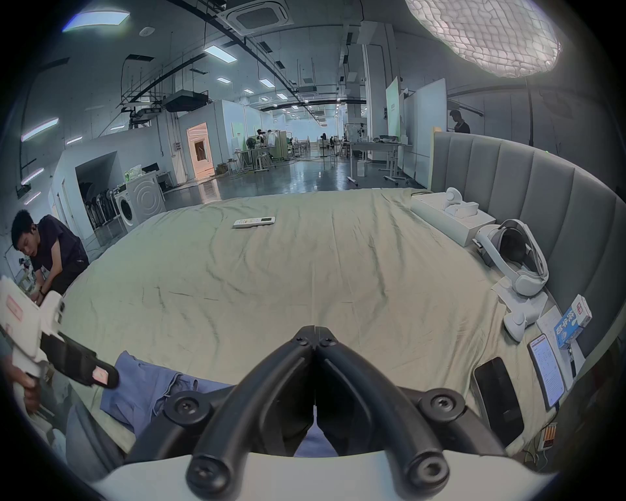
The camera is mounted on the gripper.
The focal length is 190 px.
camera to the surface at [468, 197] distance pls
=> 59cm
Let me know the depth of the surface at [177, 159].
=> 549cm
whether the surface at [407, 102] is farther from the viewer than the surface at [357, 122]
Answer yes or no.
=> no
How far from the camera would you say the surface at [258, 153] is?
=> 577cm
